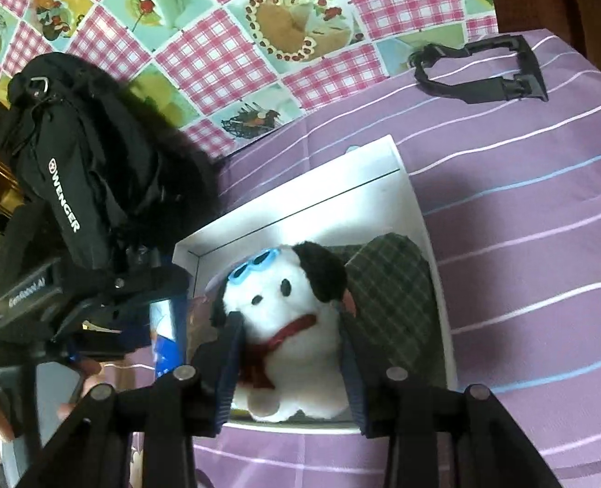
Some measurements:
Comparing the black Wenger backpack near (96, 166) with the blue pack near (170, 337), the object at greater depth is the black Wenger backpack.
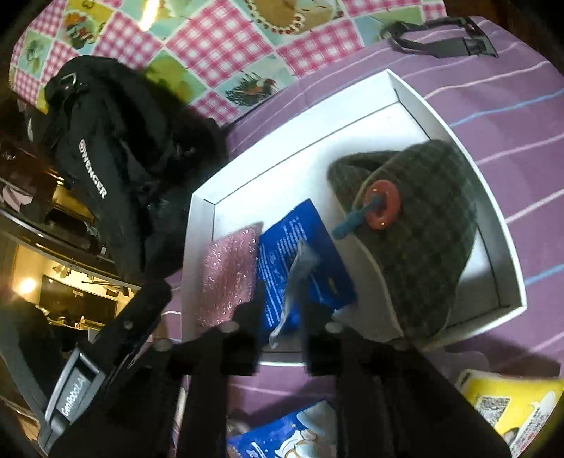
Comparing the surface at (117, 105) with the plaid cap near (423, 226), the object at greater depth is the surface at (117, 105).
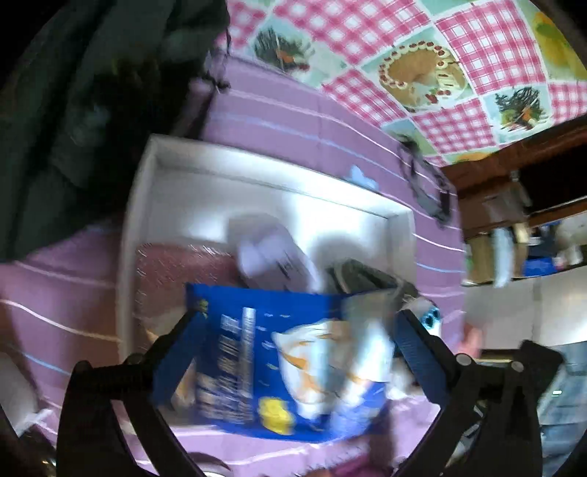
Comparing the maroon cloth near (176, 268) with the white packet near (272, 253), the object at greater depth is the white packet.
